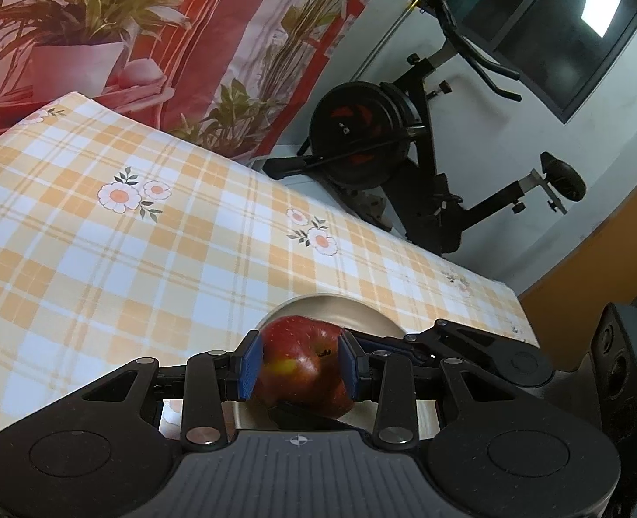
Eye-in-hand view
Looking through the camera, the surface at 78,80 is about 11.5 inches away.
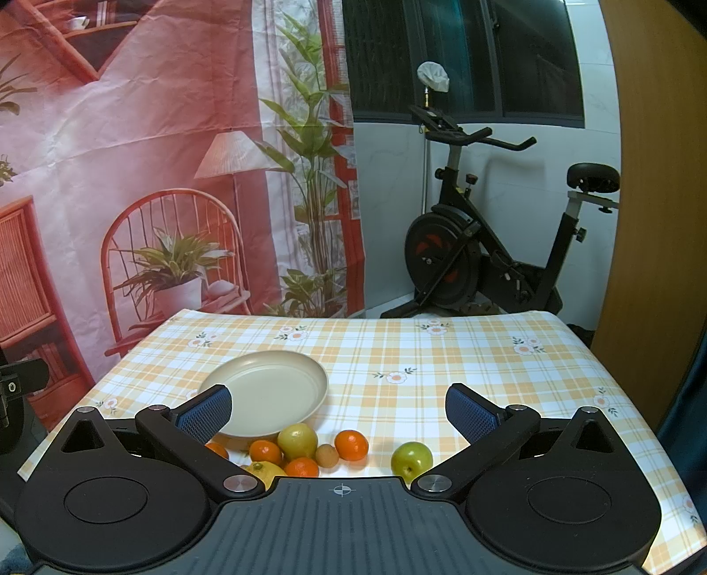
Looking through the camera, the surface at 289,201 is about 38.7 inches away.
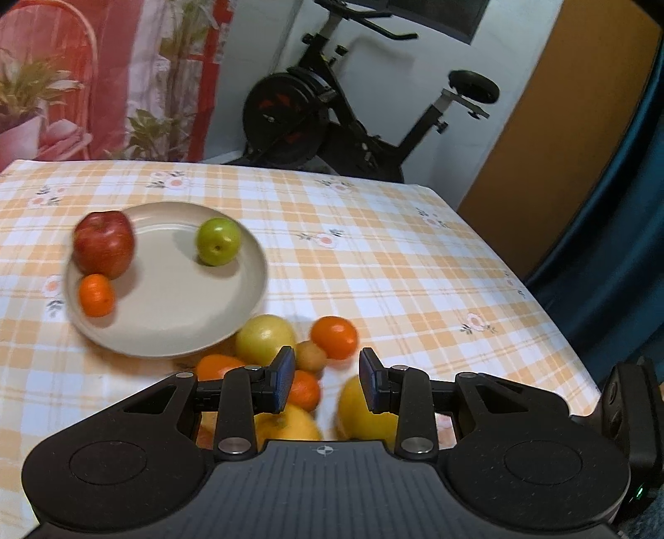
Looking through the camera, the surface at 410,25 is about 39.9 inches away.
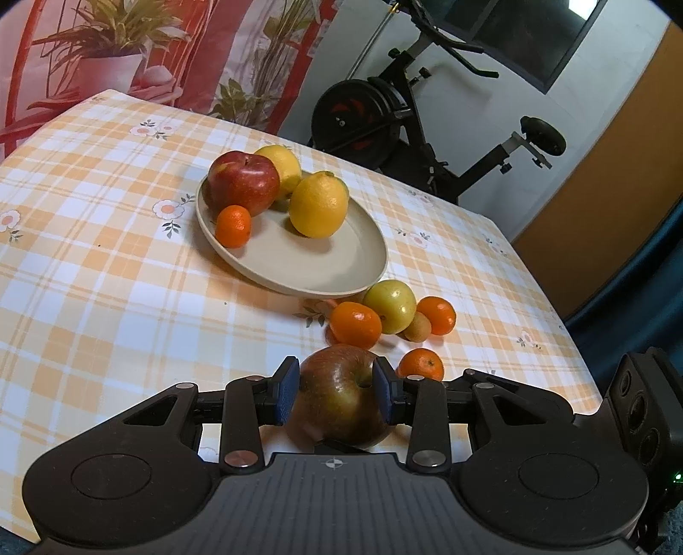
Looking through the camera, the surface at 293,30 is about 27.1 inches away.
